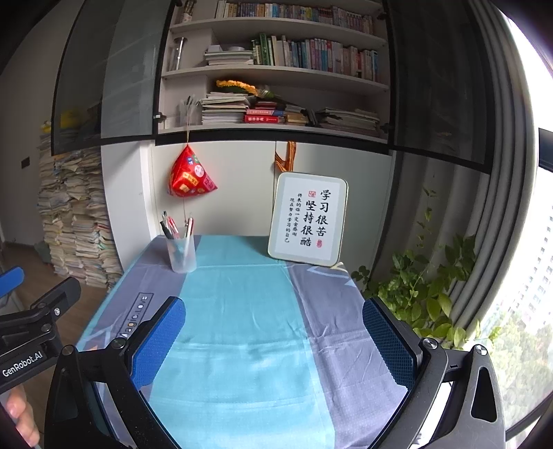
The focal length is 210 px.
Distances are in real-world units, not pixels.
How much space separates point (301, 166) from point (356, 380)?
74.3 centimetres

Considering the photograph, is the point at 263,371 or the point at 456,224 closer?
the point at 263,371

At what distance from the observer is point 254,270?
52.1 cm

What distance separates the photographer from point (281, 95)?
3.041 ft

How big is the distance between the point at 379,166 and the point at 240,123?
610 mm

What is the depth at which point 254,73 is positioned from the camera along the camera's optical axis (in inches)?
27.82

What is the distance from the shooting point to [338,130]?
0.840m

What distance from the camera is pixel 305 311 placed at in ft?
1.306

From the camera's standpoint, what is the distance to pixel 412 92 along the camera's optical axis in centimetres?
59.3

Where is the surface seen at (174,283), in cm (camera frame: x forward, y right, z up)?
(44.5, -23.1, -11.0)

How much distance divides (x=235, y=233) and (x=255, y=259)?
14.62 inches

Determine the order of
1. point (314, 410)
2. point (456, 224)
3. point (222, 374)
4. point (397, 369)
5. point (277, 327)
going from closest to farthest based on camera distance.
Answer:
1. point (397, 369)
2. point (314, 410)
3. point (222, 374)
4. point (277, 327)
5. point (456, 224)

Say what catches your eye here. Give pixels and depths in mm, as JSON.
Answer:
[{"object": "plant", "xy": [425, 286], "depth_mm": 549}, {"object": "translucent pen cup", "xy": [181, 254], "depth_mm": 466}, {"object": "framed calligraphy board", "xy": [309, 219], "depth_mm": 555}]

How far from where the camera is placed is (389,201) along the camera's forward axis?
891 mm

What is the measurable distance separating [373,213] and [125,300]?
0.989m

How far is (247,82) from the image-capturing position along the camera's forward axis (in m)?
0.829

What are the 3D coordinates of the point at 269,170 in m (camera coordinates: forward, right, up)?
(0.807, -0.021, 0.257)

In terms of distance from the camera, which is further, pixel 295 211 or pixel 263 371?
pixel 295 211
